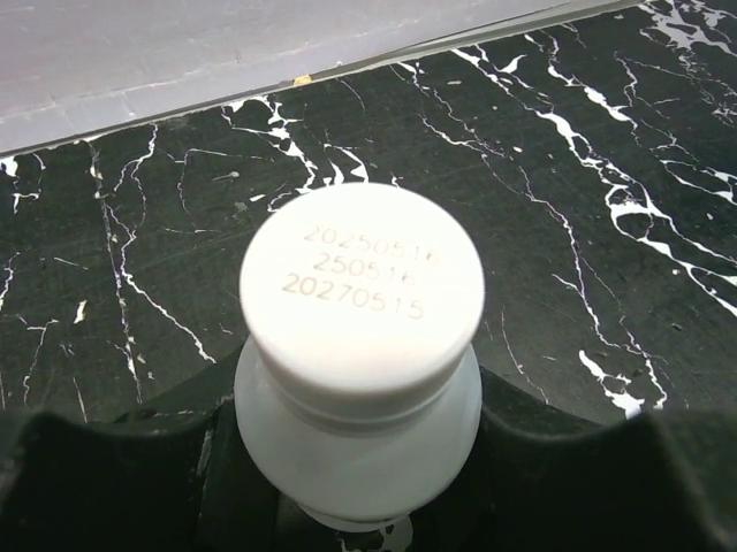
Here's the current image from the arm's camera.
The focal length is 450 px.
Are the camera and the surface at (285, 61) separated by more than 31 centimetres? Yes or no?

No.

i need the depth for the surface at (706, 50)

26.2 centimetres.

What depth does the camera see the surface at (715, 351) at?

15.9 centimetres.

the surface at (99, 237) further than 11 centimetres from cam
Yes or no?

Yes.

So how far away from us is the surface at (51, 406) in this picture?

13.9 centimetres.

